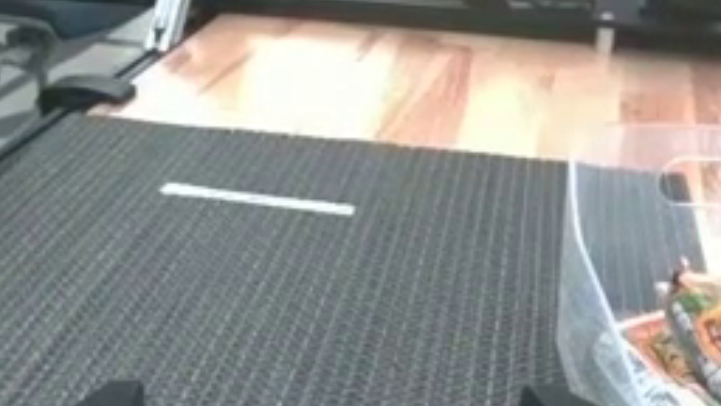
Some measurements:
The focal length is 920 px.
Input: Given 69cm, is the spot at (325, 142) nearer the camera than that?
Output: Yes
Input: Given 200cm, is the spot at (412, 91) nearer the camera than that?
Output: Yes
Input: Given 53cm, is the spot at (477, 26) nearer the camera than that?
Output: No
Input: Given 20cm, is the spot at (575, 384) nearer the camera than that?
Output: No
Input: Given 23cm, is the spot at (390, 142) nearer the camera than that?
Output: No
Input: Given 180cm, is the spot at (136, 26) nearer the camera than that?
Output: Yes
